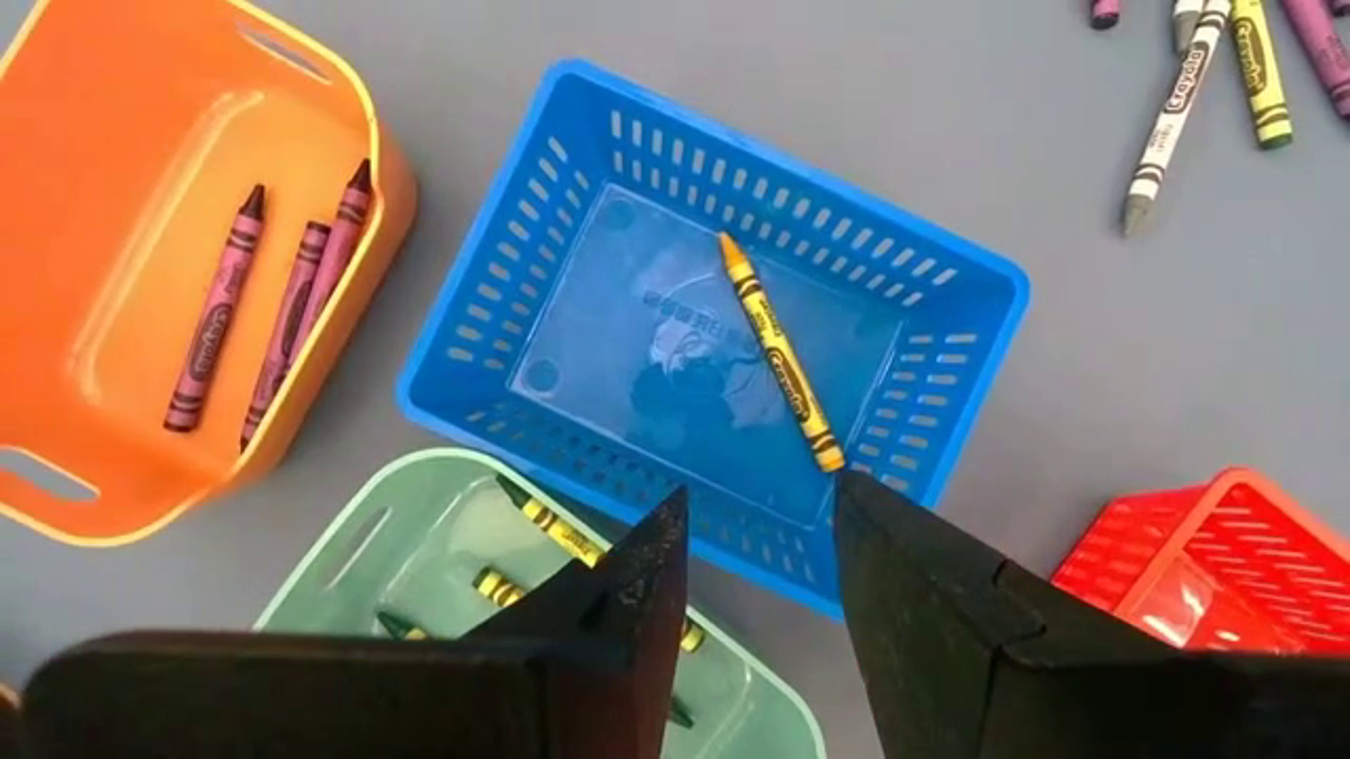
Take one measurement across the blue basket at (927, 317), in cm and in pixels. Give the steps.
Actual size ≈ 15.1 cm
Edge pixels: (470, 229), (957, 459)
Apparent size = √((957 − 470)² + (459 − 229)²) = 539 px
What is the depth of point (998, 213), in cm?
25.1
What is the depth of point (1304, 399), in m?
0.252
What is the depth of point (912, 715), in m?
0.077
